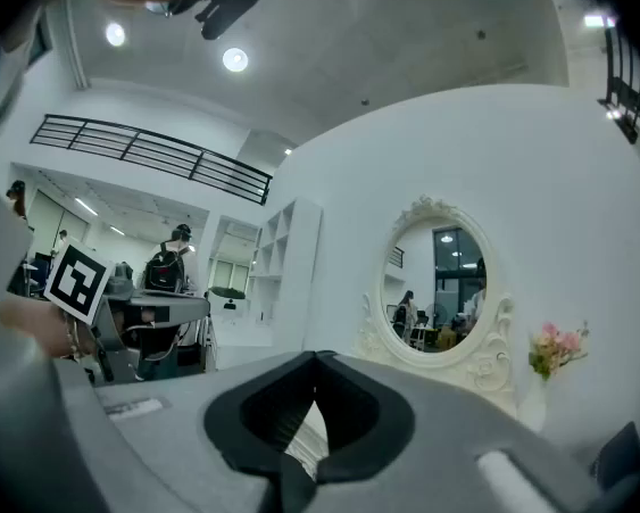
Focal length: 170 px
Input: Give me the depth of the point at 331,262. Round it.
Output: 123 cm
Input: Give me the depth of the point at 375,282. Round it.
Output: 84 cm
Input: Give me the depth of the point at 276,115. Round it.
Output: 337 cm
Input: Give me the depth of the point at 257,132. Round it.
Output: 377 cm
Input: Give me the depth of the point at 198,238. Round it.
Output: 367 cm
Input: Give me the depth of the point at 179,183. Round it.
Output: 241 cm
